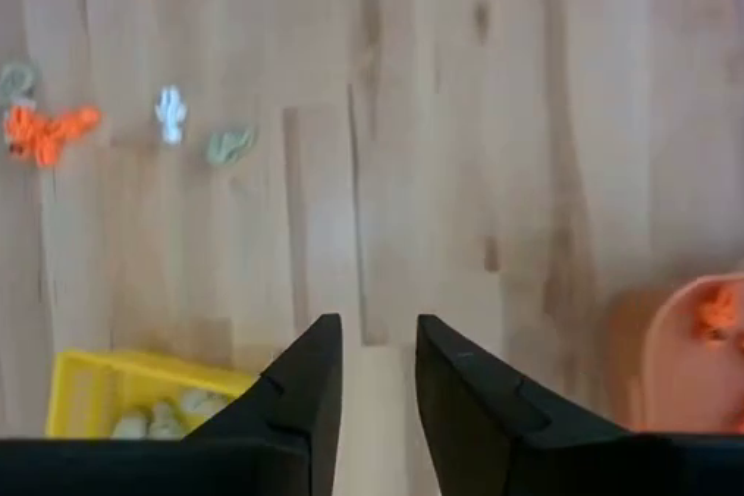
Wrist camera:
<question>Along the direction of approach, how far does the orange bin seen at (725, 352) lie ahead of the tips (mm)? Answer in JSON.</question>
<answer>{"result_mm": 141}</answer>
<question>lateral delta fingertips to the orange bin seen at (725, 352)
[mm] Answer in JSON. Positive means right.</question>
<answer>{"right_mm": 211}</answer>
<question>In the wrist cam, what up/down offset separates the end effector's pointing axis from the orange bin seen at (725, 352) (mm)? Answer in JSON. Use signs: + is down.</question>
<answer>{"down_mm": 90}</answer>
